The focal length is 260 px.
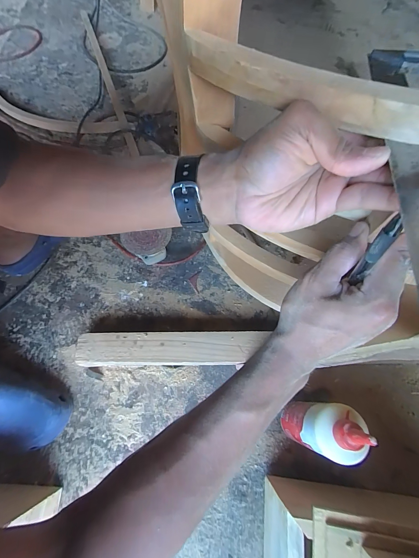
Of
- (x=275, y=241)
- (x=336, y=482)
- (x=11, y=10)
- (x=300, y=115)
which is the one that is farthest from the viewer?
(x=11, y=10)

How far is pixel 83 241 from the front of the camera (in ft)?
2.083

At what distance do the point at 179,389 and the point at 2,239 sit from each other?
45.5 cm

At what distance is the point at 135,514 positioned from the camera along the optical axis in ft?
0.628

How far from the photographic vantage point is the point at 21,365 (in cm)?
51.8

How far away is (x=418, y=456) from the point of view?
46.3 centimetres

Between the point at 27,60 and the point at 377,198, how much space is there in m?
1.236

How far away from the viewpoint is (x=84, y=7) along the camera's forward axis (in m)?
1.008

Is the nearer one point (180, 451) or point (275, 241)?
point (180, 451)

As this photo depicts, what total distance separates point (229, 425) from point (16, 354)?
51.9cm

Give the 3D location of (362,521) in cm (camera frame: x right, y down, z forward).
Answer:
(17.4, 27.8, 30.6)

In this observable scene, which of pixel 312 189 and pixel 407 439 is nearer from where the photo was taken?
pixel 312 189

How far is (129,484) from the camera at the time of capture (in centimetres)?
20.7

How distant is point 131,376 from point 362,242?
1.526 ft

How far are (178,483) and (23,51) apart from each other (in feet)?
4.371

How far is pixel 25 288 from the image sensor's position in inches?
23.04

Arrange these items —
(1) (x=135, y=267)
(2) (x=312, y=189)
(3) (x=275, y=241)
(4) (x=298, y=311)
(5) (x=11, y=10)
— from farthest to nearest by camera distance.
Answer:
(5) (x=11, y=10) > (1) (x=135, y=267) > (3) (x=275, y=241) > (4) (x=298, y=311) > (2) (x=312, y=189)

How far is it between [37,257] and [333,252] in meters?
0.608

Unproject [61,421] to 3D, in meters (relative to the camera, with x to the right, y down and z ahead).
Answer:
(-0.257, 0.248, 0.456)

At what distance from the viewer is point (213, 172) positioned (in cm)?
20.8

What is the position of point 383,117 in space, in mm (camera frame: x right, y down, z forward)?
(108, -100, 164)

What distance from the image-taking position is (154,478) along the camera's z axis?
0.201 metres

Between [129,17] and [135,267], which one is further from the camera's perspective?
[129,17]
